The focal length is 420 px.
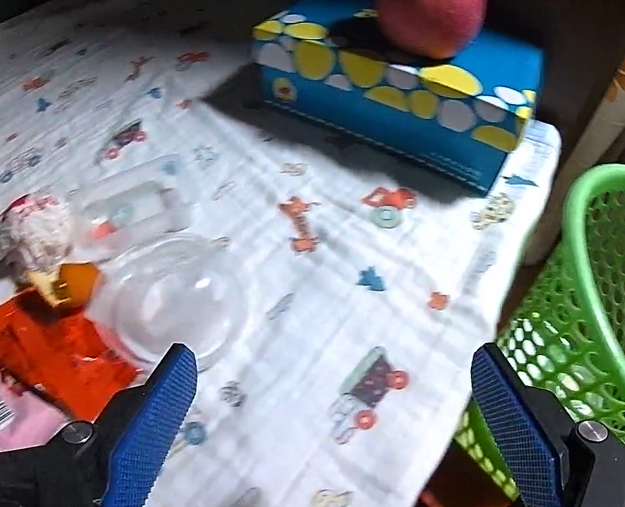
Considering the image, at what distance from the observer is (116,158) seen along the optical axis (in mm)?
314

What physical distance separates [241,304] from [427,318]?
0.112m

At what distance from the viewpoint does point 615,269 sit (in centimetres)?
35.7

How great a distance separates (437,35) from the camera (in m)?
0.243

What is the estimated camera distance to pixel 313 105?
1.090 ft

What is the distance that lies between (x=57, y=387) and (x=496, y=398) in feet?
0.662

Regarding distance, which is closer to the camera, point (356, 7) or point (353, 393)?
point (353, 393)

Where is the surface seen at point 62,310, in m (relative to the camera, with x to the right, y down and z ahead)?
(-0.149, 0.035, 0.214)

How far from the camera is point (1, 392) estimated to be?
0.170 meters

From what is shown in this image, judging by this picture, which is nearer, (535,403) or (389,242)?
(535,403)

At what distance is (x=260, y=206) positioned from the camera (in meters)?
0.294

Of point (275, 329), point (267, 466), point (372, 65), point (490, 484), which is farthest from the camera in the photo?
point (490, 484)

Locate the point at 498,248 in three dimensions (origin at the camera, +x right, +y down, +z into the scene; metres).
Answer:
(0.129, -0.003, 0.270)

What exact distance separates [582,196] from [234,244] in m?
0.244

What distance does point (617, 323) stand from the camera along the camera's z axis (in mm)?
384

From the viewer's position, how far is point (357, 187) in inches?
12.10

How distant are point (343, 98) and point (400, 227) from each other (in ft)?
0.366

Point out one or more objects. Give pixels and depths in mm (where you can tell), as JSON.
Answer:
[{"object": "clear plastic packet", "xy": [136, 206]}, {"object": "patterned cloth", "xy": [298, 456], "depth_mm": 195}, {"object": "orange wrapper", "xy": [55, 354], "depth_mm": 188}, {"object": "red apple", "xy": [432, 0], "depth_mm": 226}, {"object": "clear dome lid", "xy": [180, 297]}, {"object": "crumpled wrapper", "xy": [35, 233], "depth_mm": 223}]
